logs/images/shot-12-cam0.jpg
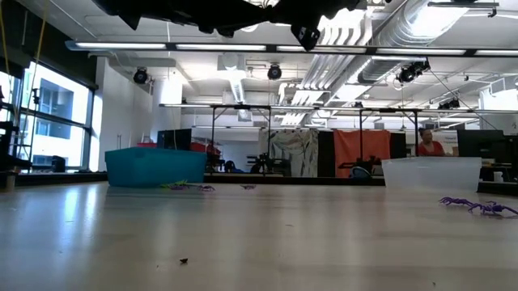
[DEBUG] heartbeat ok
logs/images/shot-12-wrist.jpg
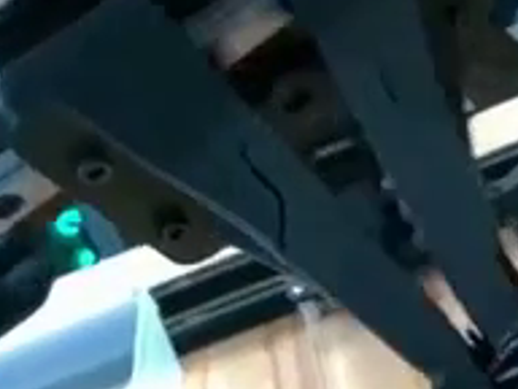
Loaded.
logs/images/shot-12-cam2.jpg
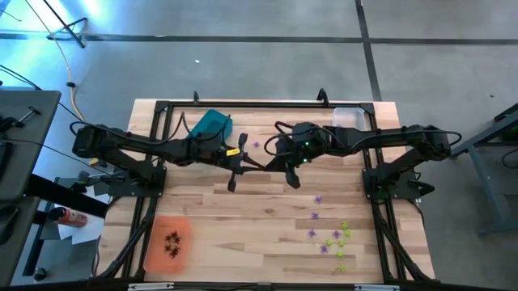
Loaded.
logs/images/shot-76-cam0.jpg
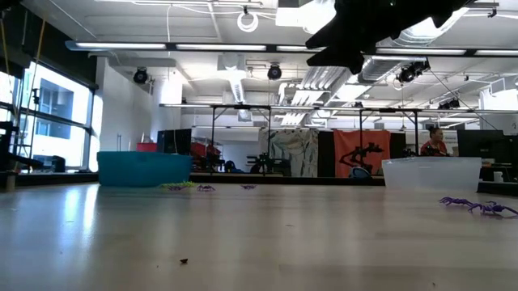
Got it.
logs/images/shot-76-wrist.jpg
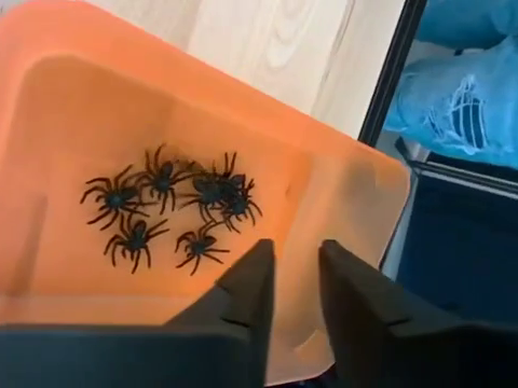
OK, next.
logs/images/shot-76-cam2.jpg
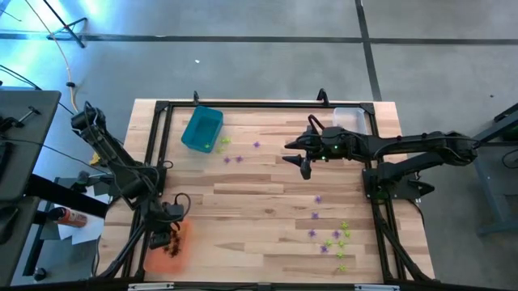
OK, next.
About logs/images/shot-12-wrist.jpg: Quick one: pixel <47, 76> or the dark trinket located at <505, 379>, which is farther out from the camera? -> pixel <47, 76>
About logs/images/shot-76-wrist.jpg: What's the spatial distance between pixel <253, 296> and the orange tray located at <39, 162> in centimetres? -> 12.3
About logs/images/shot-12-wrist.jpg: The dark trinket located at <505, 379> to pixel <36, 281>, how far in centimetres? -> 11.2
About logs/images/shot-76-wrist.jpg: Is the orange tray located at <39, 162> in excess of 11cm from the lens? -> Yes
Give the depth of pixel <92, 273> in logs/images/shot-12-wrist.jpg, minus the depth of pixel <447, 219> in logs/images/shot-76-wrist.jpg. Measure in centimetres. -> -89.8
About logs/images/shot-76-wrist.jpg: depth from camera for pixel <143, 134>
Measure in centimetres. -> 16.6
